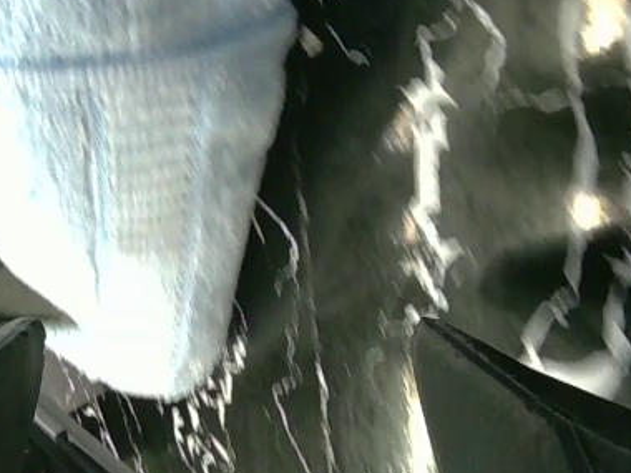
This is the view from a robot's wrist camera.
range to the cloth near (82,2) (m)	0.123
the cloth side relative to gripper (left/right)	left
